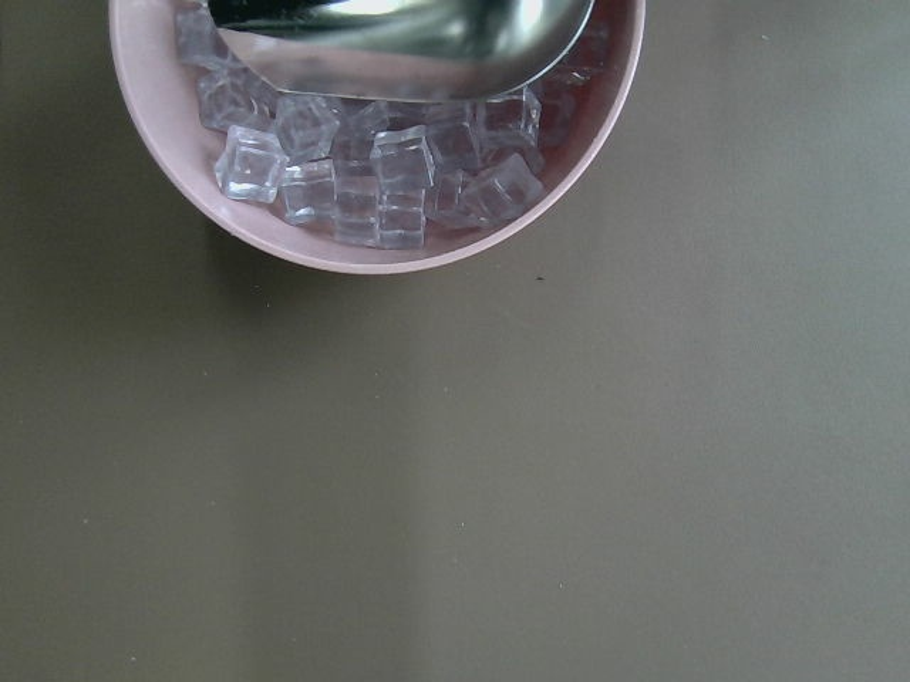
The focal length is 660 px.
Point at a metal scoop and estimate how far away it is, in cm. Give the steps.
Pixel: (413, 50)
Edges: (233, 51), (565, 51)
Apparent span = 565 - 233 = 332 px
Actual span ≈ 13.1 cm
Distance = focal length × actual span / apparent span = 660 × 13.1 / 332 = 26.0 cm
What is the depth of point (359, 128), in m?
0.280
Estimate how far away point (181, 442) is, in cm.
34.7
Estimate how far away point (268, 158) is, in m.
0.275
